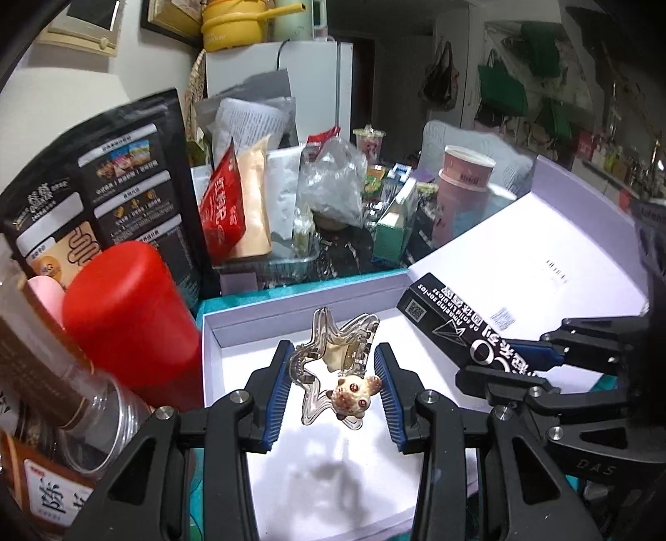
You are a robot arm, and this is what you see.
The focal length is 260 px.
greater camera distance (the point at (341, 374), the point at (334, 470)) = the point at (334, 470)
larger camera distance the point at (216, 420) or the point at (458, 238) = the point at (458, 238)
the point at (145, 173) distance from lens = 0.18 m
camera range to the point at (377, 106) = 2.89 m
